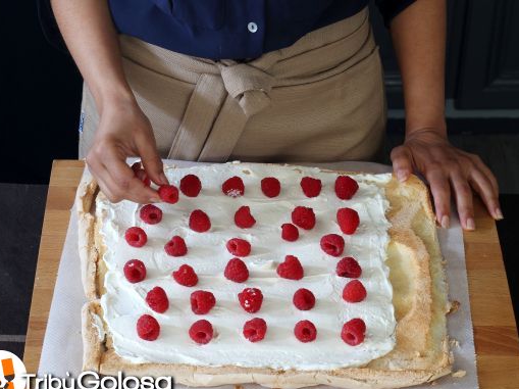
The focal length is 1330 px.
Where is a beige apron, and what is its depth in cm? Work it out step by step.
Location: (260, 98)
Opposite edges: (83, 107), (382, 92)
Size in the image = sqrt((382 - 83)^2 + (107 - 92)^2) = 299 px
Actual size: about 34.0 cm
Distance = focal length * actual size / size in the image = 1330 * 34.0 / 299 = 151.2 cm
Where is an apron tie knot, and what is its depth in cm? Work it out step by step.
Location: (247, 86)
Opposite edges: (222, 61), (267, 105)
Size in the image = sqrt((267 - 222)^2 + (105 - 61)^2) = 63 px
Actual size: about 6.9 cm
Distance = focal length * actual size / size in the image = 1330 * 6.9 / 63 = 145.7 cm
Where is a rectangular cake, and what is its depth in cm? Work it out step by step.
Location: (267, 280)
Opposite edges: (84, 274), (445, 286)
Size in the image = sqrt((445 - 84)^2 + (286 - 274)^2) = 361 px
Actual size: about 36.5 cm
Distance = focal length * actual size / size in the image = 1330 * 36.5 / 361 = 134.5 cm
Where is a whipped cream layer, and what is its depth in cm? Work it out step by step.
Location: (260, 274)
Opposite edges: (105, 278), (386, 270)
Size in the image = sqrt((386 - 105)^2 + (278 - 270)^2) = 281 px
Actual size: about 28.5 cm
Distance = focal length * actual size / size in the image = 1330 * 28.5 / 281 = 134.9 cm
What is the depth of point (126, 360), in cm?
127.0
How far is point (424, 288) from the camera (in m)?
1.344
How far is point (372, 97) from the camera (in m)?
1.572
